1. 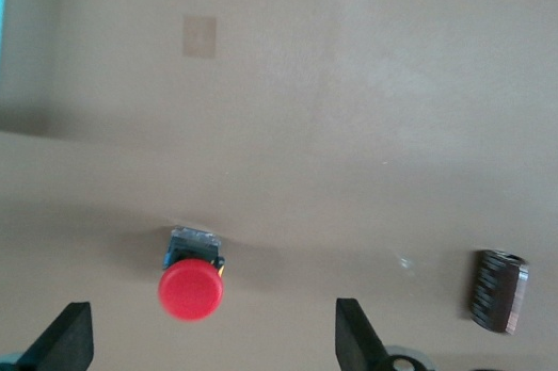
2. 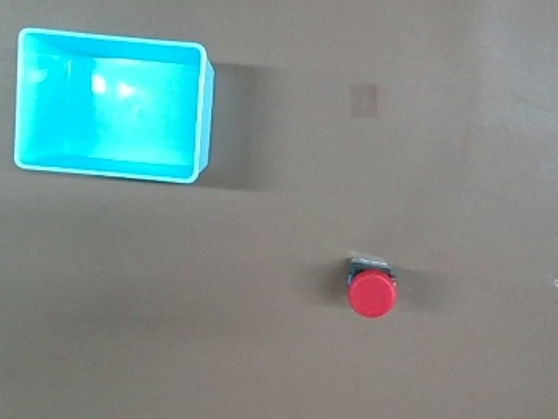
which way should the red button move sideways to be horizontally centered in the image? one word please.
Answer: left
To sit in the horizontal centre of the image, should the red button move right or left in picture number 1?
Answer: right
